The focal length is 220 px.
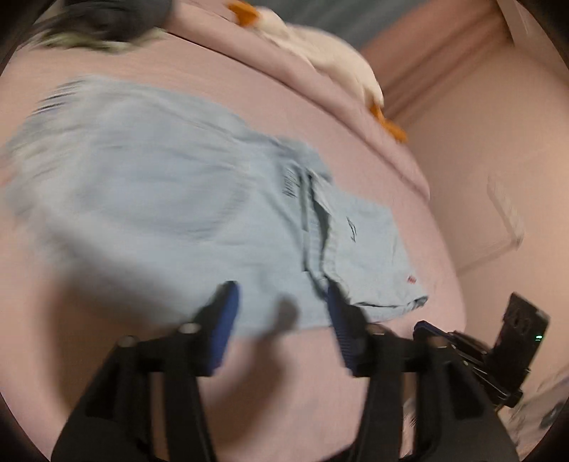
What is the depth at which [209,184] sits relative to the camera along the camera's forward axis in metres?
0.153

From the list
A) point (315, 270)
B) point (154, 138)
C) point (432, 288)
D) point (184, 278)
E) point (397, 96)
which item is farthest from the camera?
point (397, 96)

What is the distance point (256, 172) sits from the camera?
19.4 cm

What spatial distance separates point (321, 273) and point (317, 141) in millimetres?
249

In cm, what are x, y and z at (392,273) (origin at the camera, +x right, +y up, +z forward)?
(15.1, -6.0, 27.3)

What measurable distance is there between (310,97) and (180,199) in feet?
1.606

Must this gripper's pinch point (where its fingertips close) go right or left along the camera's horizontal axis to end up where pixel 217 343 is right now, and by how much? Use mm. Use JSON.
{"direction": "left", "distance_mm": 26}

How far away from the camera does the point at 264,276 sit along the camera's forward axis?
0.482 ft

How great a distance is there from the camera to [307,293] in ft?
0.541

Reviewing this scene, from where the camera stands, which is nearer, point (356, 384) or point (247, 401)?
point (247, 401)

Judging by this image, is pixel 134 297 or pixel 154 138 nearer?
pixel 134 297

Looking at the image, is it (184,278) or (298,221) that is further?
(298,221)

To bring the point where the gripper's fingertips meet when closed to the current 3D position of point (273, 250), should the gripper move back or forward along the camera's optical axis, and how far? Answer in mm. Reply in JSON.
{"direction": "forward", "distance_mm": 33}

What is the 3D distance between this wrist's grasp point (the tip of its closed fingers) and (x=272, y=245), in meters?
0.043

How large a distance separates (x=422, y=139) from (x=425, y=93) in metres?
0.390

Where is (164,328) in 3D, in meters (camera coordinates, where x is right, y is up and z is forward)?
(-0.062, -0.050, 0.090)

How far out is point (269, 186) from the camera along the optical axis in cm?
19.6

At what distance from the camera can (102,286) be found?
0.077m

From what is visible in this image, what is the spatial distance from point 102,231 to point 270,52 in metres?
0.509

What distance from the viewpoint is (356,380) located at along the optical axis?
150 millimetres

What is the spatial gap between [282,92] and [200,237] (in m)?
0.396

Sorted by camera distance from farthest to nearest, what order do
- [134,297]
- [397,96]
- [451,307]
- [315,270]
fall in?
[397,96] > [451,307] > [315,270] > [134,297]

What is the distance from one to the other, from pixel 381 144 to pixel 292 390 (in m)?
0.709

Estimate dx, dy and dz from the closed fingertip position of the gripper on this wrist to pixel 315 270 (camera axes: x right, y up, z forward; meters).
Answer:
(0.026, 0.001, 0.050)

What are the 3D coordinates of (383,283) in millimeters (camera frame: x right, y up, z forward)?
(123, -65, 246)

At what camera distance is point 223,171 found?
0.168m

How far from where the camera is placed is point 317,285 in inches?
6.92
